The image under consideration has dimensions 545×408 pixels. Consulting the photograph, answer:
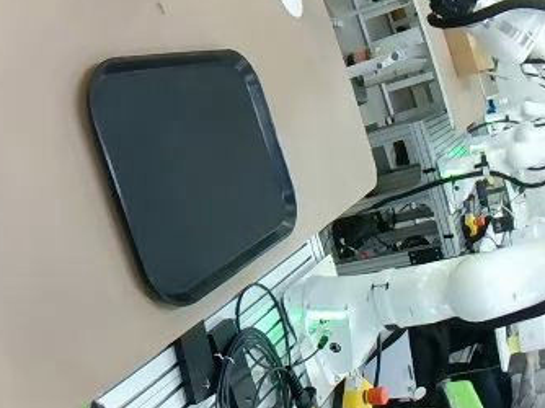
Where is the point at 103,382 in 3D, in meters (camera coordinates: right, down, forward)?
(-0.148, 0.157, 0.490)

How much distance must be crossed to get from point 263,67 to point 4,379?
23.95 inches

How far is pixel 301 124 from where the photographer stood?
0.940 meters

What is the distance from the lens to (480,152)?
2.603 metres

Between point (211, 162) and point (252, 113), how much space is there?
0.139 metres

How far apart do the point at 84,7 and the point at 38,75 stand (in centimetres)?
11.1

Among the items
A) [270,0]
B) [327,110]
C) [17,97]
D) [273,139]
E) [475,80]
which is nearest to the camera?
[17,97]

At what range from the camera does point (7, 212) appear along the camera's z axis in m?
0.444

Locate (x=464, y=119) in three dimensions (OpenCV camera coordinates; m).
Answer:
(0.847, -0.373, 2.501)

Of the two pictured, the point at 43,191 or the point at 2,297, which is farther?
the point at 43,191

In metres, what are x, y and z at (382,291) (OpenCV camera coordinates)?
(0.202, 0.158, 1.058)

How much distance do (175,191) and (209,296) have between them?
0.400 ft

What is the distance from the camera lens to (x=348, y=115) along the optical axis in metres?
1.141

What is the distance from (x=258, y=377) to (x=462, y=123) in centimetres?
186.0

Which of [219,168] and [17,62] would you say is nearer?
[17,62]

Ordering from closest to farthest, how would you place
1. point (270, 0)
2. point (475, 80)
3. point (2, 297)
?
point (2, 297) < point (270, 0) < point (475, 80)

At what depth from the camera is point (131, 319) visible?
539mm

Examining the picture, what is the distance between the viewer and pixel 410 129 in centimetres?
253.1

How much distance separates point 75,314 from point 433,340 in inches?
85.98

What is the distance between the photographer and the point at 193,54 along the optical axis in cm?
70.2

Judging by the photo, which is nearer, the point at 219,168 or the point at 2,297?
the point at 2,297

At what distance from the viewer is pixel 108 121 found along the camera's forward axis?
0.561 m

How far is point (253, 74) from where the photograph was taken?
32.18 inches
